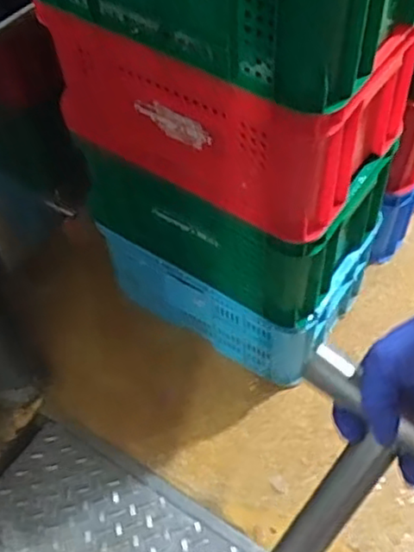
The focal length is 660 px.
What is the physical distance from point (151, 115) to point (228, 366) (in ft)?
2.01

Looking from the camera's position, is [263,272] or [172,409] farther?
[172,409]

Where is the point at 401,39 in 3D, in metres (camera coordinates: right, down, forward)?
(0.272, -0.331, 0.883)

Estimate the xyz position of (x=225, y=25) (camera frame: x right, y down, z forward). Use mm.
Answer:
(23, -307, 786)

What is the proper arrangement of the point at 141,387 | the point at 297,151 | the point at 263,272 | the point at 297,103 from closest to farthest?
the point at 297,103 < the point at 297,151 < the point at 263,272 < the point at 141,387

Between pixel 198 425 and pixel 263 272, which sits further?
pixel 198 425

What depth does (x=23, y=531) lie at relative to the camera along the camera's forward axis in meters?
1.26

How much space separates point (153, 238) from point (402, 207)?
55.5 centimetres

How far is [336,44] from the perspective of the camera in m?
0.72

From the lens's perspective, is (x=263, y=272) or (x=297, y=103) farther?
(x=263, y=272)

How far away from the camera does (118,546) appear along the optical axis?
1.25 m

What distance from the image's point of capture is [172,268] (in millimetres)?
1315

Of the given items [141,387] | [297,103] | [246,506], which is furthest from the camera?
[141,387]

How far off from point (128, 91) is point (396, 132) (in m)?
0.46

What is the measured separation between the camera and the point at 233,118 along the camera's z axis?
0.89 meters

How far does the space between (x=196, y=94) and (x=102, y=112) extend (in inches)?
8.29

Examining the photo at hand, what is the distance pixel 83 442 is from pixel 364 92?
0.88m

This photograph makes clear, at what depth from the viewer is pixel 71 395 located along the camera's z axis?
140.3 centimetres

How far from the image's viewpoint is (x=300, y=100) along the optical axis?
77.2 centimetres

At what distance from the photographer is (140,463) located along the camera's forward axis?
1.32 metres

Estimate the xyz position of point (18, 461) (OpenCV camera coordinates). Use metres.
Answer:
(-0.363, 0.357, 1.336)

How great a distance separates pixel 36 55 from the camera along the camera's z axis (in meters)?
1.09

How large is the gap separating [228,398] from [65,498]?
1.177ft
